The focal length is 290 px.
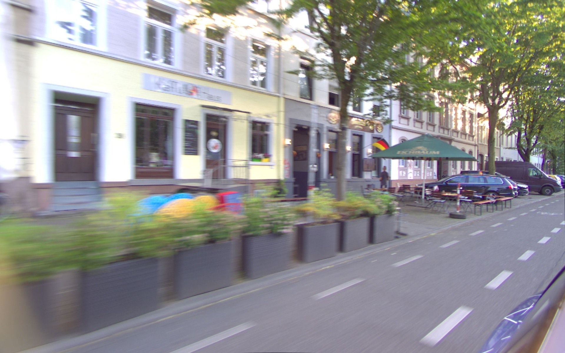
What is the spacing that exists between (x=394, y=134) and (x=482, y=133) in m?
19.5

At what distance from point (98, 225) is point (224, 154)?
5.43 m

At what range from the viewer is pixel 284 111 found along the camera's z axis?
13284 mm

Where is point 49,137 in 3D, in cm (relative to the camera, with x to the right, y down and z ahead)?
(-663, -100, 845)

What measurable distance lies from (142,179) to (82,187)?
166cm

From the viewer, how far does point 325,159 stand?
1515cm

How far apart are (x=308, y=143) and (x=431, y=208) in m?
6.64

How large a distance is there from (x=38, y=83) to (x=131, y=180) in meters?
3.34

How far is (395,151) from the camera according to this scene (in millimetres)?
12607

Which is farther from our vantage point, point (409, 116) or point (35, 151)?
point (409, 116)

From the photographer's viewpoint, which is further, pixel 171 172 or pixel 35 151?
pixel 171 172

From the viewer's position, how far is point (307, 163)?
51.5ft

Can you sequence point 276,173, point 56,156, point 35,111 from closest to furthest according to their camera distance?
point 35,111
point 56,156
point 276,173

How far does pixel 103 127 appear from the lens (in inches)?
341

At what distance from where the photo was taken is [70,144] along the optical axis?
355 inches

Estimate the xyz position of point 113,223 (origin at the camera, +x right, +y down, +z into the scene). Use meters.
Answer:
(-3.99, 1.18, 7.05)

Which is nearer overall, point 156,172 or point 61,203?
point 61,203

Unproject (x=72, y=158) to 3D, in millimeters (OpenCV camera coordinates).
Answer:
(-6390, -434, 9063)

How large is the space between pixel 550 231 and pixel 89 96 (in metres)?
13.3

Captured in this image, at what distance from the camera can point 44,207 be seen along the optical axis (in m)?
7.76

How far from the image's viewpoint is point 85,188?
880 cm

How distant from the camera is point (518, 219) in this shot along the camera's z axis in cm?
973

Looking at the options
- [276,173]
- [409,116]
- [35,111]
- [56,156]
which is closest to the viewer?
[35,111]
